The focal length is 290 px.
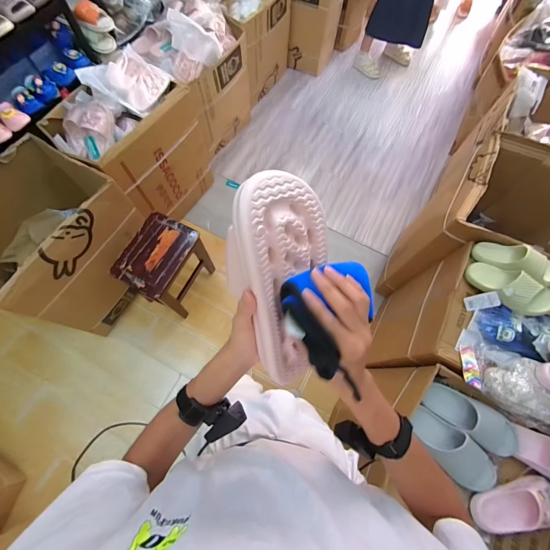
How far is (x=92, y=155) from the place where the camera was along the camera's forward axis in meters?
1.28

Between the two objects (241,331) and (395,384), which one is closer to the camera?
(241,331)

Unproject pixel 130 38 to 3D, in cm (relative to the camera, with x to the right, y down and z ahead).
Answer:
(-72.2, -118.1, 143.7)

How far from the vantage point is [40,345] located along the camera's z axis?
1.64m

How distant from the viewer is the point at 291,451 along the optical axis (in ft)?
1.47

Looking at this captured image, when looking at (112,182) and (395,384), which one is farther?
(112,182)

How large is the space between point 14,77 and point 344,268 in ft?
5.78

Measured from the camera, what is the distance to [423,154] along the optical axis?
222.7 centimetres

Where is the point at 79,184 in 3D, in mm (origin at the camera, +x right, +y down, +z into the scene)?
(-993, -457, 1457)

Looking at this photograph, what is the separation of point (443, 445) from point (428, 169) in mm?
1981

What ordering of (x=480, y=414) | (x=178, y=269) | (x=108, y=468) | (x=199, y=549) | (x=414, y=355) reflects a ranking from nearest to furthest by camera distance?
(x=199, y=549)
(x=108, y=468)
(x=480, y=414)
(x=414, y=355)
(x=178, y=269)

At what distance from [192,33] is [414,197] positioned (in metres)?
1.66

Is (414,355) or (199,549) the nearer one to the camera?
(199,549)

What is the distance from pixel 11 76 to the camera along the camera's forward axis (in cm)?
124.6

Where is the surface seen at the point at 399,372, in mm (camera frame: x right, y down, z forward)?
(441, 346, 1017)

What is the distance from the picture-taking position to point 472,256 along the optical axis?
3.245ft

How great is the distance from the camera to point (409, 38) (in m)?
2.15

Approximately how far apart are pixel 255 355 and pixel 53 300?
1.21 m

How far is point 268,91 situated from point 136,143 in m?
1.48

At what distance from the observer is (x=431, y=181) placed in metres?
2.12

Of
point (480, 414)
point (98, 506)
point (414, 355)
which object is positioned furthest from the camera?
point (414, 355)

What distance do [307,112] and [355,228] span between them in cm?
105.6

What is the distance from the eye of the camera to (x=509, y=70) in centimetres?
174.1
